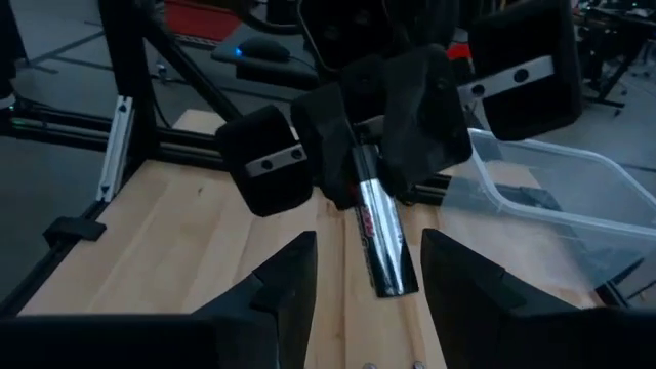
**How much further away from here is pixel (294, 144) than the single silvery battery seen at (376, 222)? [cm] Digits only.**
9.4

**What distance separates pixel (43, 276) from the camera? [cm] Digits only.**
36.2

**Let me know the depth of pixel (120, 286). [cm] Digits only.**
37.1

**depth of pixel (118, 273)
[cm] Digits only.**
38.3

**Compared with pixel (496, 227), is pixel (358, 85) closer to the camera? True or false?**
True.

**Give me the range from the camera to pixel (473, 192). [cm] Digits only.**
44.3

